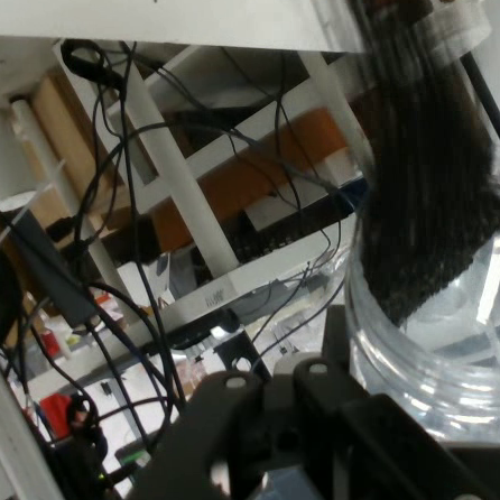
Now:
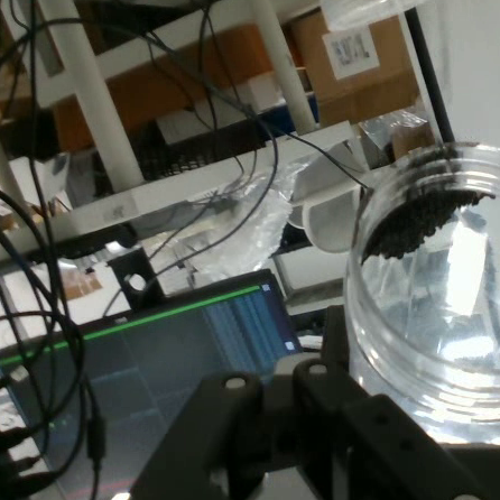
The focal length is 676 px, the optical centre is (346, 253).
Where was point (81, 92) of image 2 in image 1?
[175, 194]
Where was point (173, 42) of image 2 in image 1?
[253, 134]
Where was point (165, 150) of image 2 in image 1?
[255, 237]
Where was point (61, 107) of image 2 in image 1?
[158, 210]
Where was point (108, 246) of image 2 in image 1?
[213, 332]
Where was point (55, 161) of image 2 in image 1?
[158, 262]
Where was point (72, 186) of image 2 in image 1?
[175, 283]
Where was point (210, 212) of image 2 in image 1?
[304, 291]
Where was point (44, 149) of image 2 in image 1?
[147, 253]
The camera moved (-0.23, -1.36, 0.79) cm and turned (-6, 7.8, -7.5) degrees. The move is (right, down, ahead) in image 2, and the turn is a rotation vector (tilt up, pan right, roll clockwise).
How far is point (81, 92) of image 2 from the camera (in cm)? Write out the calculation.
Match in image 1: (175, 194)
Lens distortion: small
Without the rotation = (175, 194) rotated by (6, -7.8, 7.5) degrees = (84, 88)
Disparity in y = 88 - 92 = -4 px, too small to triangulate
Estimated depth ≈ 83.9 cm
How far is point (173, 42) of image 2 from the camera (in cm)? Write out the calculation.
Match in image 1: (253, 134)
Lens distortion: small
Without the rotation = (253, 134) rotated by (6, -7.8, 7.5) degrees = (176, 37)
Disparity in y = 37 - 42 = -5 px, too small to triangulate
Estimated depth ≈ 135.0 cm
